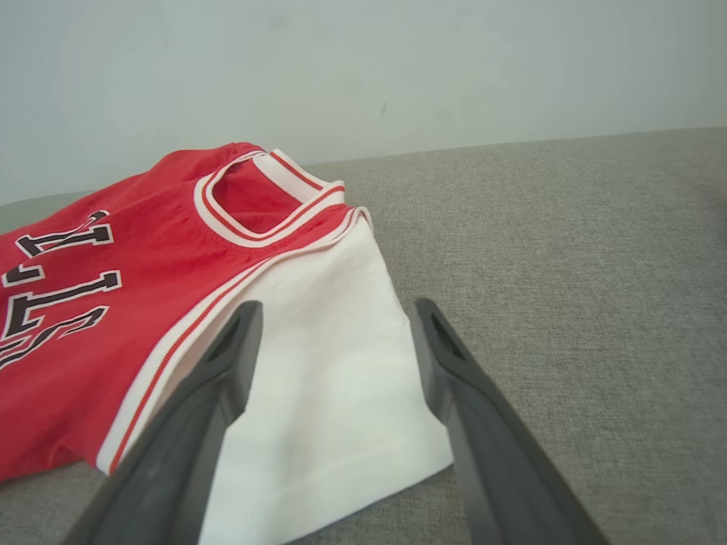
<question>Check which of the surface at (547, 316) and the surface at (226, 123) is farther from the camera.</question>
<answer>Given the surface at (547, 316) and the surface at (226, 123), the farther one from the lens is the surface at (226, 123).</answer>
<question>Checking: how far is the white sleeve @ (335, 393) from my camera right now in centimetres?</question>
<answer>In camera coordinates, the white sleeve @ (335, 393) has a depth of 15.0cm.</answer>
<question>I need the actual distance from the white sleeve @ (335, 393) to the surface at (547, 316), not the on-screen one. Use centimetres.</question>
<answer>The 3D distance between the white sleeve @ (335, 393) and the surface at (547, 316) comes to 10.1cm.</answer>
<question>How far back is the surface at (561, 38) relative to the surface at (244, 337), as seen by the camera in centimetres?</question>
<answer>The additional distance from the camera to the surface at (561, 38), beyond the surface at (244, 337), is 32.5cm.</answer>
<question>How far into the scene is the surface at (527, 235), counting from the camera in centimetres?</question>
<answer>From the lens, the surface at (527, 235) is about 21.7cm away.</answer>
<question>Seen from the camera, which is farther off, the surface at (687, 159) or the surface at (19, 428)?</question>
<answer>Between the surface at (19, 428) and the surface at (687, 159), the one that lies farther from the camera is the surface at (687, 159).</answer>
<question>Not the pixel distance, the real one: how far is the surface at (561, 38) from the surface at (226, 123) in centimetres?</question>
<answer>The direct distance between the surface at (561, 38) and the surface at (226, 123) works out to 41.6cm.</answer>
